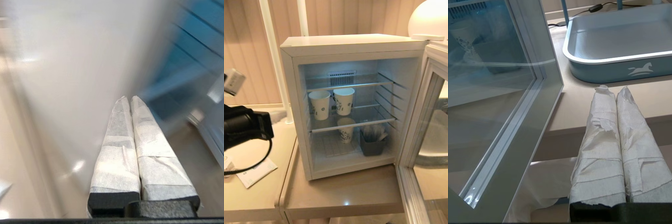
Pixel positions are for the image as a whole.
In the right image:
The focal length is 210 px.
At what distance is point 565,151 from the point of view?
0.461 meters

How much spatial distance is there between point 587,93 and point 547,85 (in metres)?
0.091

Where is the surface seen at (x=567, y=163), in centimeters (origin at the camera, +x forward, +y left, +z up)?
(68.5, -2.5, -16.5)

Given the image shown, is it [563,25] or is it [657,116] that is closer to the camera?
[657,116]

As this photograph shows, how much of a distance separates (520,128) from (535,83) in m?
0.133

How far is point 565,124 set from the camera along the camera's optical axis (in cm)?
42.2

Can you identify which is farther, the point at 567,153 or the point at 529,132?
the point at 567,153

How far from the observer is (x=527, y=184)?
73.8cm

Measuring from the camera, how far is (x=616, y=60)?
45.4cm

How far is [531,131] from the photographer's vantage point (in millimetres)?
366

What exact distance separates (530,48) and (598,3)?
24.54 inches

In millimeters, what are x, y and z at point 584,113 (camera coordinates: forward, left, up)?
(432, -49, -4)

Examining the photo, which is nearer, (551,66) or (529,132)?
(529,132)

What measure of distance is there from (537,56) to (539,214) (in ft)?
2.017

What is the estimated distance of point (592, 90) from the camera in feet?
1.592

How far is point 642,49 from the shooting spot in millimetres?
575

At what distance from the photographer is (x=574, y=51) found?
61.3 cm
